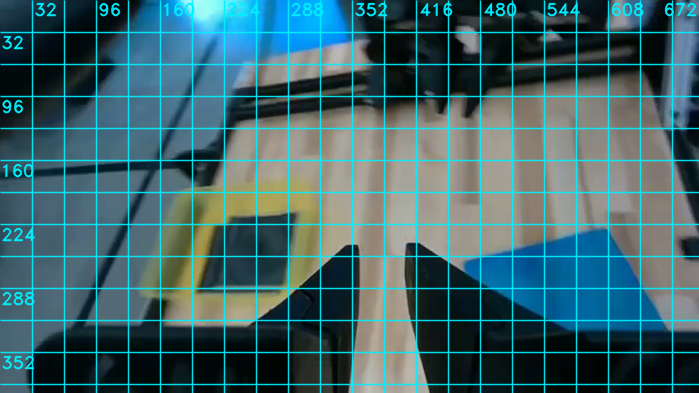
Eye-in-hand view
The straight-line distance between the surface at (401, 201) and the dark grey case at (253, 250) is 0.250 metres.
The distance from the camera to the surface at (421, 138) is 0.583 metres.
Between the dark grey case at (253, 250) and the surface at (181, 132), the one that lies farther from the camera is the surface at (181, 132).
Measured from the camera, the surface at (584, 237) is 0.426 metres away.
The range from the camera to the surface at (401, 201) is 0.538 metres.
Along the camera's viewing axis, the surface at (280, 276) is 0.534 metres out.
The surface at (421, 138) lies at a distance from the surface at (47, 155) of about 3.185 metres.
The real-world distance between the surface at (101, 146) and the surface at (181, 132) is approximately 0.708 metres.
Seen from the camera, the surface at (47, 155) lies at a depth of 2.644 metres.
